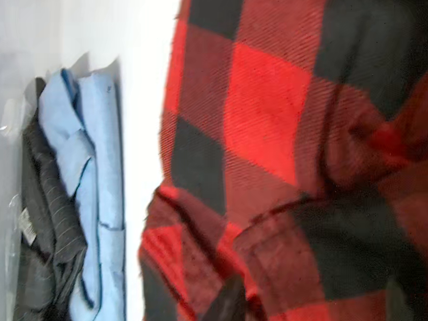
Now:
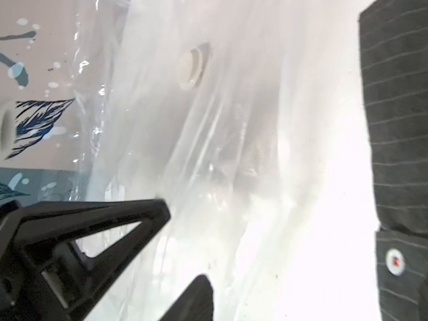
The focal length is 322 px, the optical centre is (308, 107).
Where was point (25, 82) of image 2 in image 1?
out of view
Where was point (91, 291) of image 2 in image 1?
moved
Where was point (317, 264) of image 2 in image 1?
hidden
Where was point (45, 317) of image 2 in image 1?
moved
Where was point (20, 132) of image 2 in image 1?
out of view
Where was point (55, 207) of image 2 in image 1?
moved
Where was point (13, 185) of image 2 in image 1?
out of view
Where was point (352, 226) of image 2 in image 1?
hidden
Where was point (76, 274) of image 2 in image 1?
moved
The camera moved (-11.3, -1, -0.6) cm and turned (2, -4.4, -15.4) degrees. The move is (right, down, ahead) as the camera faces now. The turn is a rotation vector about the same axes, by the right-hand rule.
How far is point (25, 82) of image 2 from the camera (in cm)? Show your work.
In image 1: out of view, so can't triangulate
Estimated depth ≈ 61.0 cm
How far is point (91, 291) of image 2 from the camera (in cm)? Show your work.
In image 1: it moved, so can't triangulate
Estimated depth ≈ 19.3 cm
